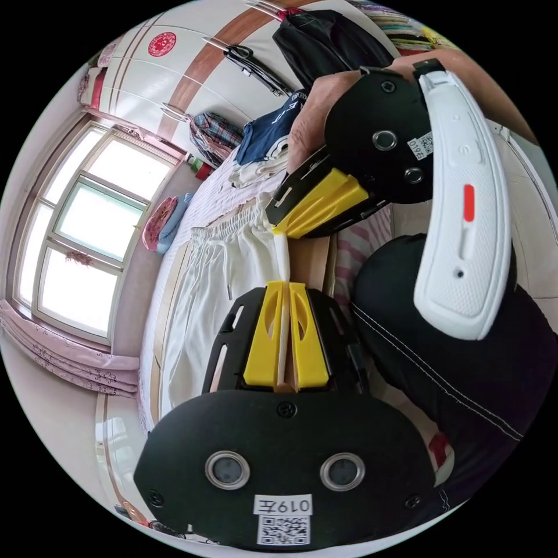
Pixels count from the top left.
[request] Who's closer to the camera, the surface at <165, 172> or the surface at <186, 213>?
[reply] The surface at <186, 213>
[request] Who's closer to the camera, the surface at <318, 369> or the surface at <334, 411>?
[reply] The surface at <334, 411>
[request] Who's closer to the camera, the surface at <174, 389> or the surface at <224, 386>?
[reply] The surface at <224, 386>
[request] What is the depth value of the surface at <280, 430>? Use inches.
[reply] 1.6 inches
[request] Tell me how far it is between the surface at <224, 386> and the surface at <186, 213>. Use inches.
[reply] 72.7 inches
